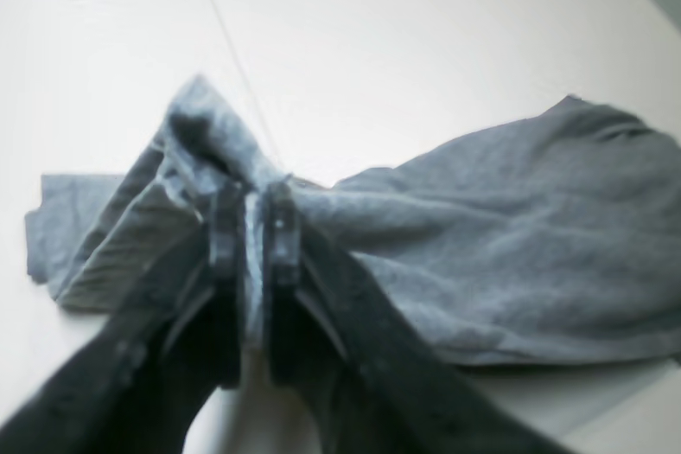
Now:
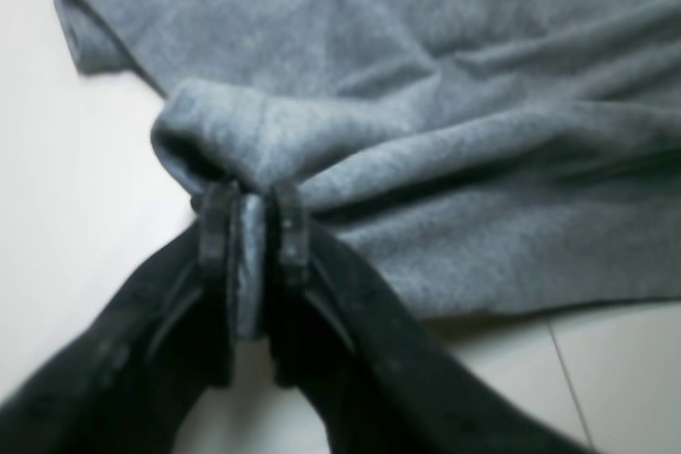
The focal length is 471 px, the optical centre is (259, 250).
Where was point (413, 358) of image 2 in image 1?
on the gripper
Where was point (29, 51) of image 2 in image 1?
out of view
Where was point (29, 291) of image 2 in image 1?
out of view
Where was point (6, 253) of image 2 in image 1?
out of view
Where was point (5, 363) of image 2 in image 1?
out of view
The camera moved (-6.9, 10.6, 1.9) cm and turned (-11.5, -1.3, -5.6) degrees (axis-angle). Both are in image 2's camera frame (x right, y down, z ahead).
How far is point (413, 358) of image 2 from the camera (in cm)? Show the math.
Same point in image 1: it moves with the camera, so can't triangulate
Estimated depth ≈ 6.6 cm
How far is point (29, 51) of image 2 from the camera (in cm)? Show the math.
Same point in image 1: out of view, so can't triangulate
Estimated depth ≈ 27.1 cm
